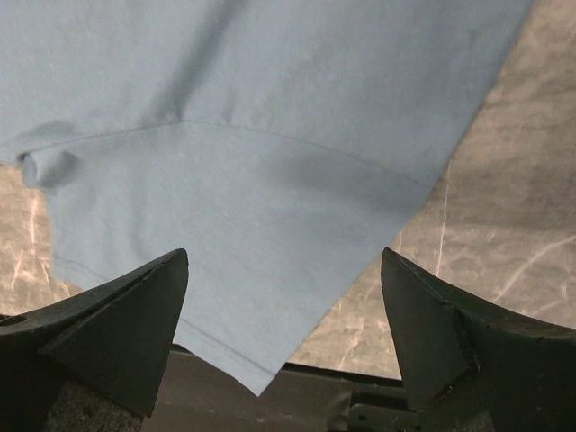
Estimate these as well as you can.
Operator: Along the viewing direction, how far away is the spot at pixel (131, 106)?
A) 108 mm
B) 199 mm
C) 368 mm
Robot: B)
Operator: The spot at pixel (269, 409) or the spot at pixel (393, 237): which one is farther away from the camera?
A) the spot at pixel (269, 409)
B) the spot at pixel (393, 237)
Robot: A)
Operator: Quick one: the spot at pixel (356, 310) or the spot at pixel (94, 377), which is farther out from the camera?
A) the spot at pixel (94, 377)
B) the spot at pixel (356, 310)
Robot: B)
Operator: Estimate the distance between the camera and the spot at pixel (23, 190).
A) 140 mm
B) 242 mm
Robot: B)
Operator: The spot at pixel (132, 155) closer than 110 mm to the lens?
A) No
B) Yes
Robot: A)
